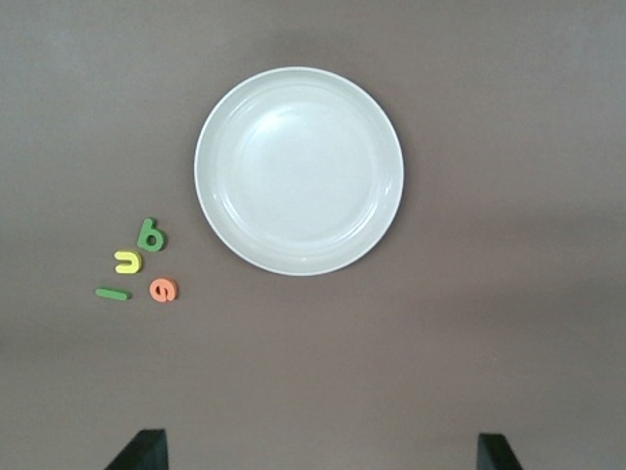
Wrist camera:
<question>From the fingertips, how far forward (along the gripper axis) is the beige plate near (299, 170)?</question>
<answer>14.6 inches.</answer>
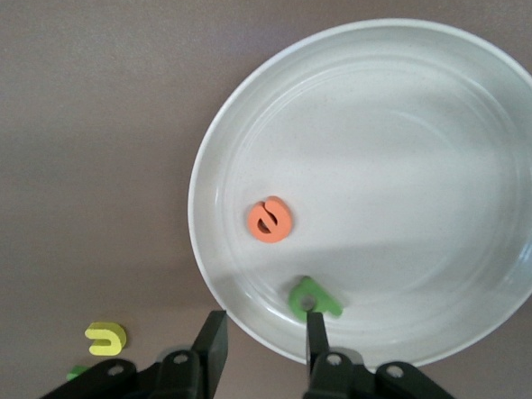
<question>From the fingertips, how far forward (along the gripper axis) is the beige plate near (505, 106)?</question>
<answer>0.7 inches.</answer>
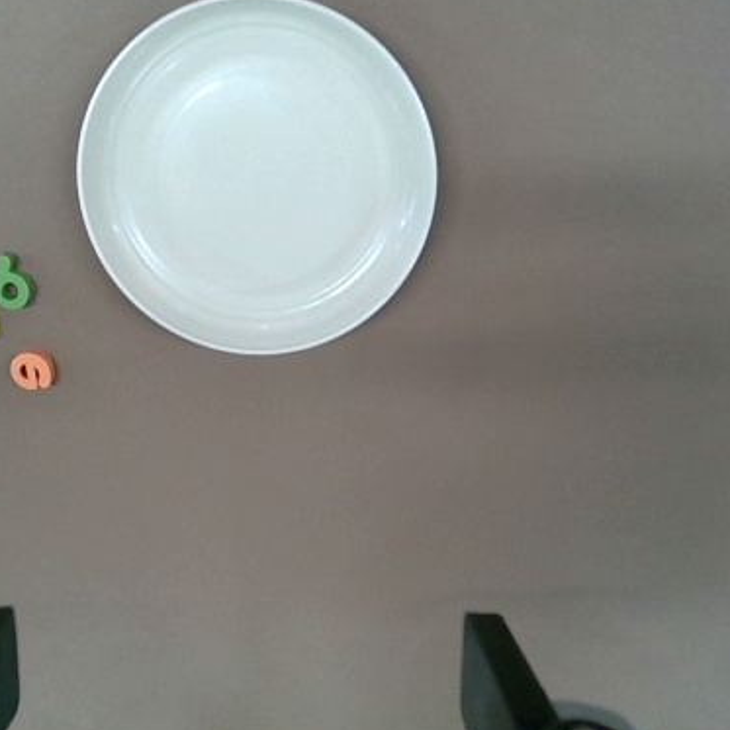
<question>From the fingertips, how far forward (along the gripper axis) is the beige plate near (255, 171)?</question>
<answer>11.4 inches.</answer>
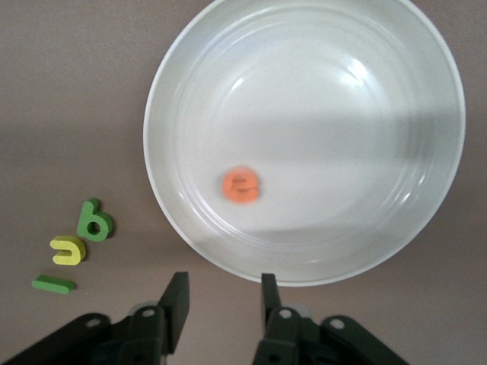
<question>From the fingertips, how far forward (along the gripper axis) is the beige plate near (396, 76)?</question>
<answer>1.3 inches.</answer>
